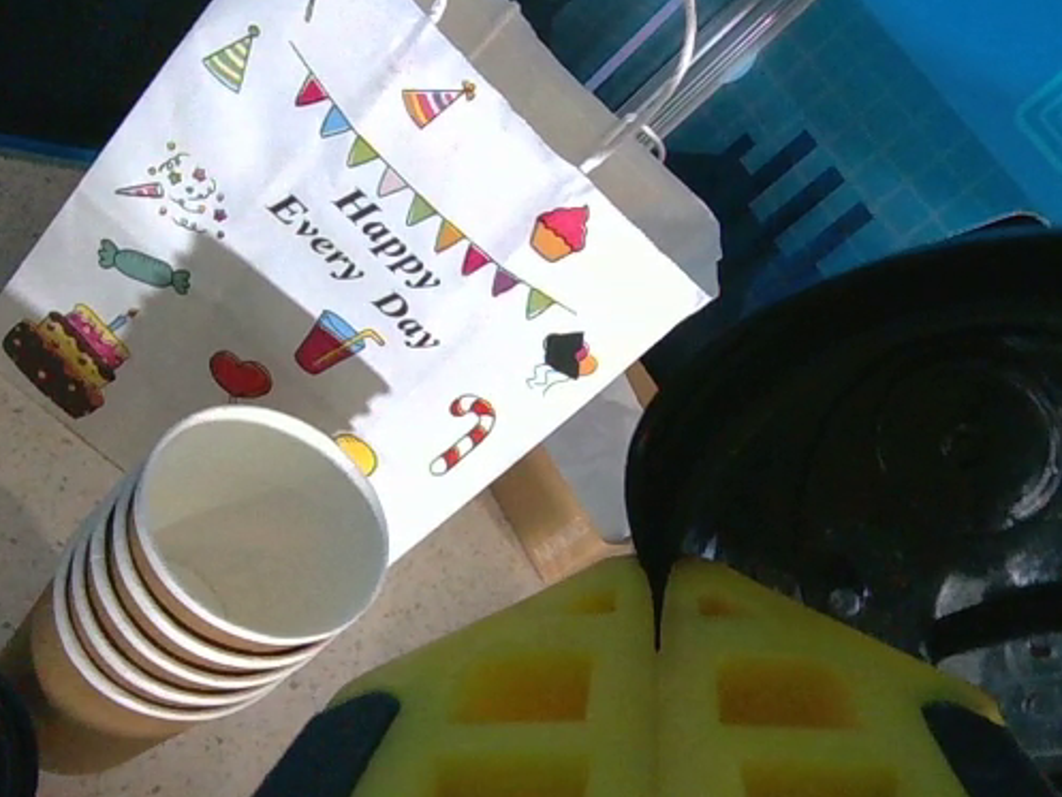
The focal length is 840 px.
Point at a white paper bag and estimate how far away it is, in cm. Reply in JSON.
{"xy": [330, 229], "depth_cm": 33.6}
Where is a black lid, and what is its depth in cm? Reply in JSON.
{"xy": [11, 774], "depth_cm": 25.2}
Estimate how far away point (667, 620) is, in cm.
7.6
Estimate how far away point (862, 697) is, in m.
0.064
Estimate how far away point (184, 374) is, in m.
0.373
